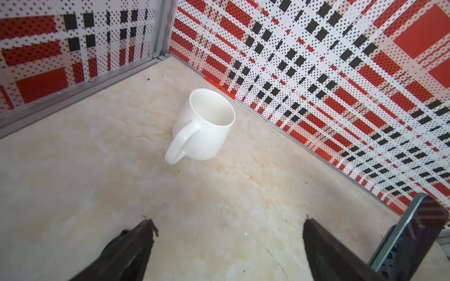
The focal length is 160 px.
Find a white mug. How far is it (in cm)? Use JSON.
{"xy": [207, 136], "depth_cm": 23.7}
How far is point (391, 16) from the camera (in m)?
0.328
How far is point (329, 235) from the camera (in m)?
0.078
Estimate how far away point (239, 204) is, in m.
0.275
